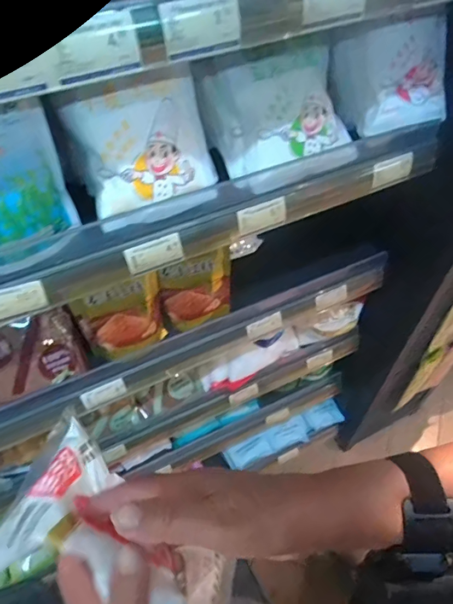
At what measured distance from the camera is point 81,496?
34.0 centimetres

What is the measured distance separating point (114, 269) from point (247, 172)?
0.709 ft

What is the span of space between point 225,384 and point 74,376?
313 mm

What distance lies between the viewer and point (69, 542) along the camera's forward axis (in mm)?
275

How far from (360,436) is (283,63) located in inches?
41.30

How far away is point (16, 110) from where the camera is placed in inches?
14.40

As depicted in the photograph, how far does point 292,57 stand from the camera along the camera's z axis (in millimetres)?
504

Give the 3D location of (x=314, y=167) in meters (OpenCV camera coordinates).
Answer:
(0.111, -0.169, 0.535)

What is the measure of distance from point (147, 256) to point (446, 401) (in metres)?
1.329

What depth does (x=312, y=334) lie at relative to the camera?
89.0cm

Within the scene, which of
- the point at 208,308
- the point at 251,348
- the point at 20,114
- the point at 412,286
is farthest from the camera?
the point at 412,286

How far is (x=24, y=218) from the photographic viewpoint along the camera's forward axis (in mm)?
420

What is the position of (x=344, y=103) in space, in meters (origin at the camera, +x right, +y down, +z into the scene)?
(0.159, -0.268, 0.576)

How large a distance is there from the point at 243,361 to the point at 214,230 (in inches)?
13.56

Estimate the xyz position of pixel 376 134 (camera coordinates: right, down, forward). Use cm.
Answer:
(19.7, -22.0, 56.2)

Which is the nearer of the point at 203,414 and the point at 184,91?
the point at 184,91

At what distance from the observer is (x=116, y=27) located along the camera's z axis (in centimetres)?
31.6

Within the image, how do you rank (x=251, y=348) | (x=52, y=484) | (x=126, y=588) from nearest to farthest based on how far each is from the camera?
(x=126, y=588), (x=52, y=484), (x=251, y=348)

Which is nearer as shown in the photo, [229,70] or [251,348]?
[229,70]

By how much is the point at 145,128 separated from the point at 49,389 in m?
0.395

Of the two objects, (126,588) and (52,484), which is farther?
(52,484)

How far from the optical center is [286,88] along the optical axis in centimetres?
50.2

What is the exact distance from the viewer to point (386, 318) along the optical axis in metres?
1.020
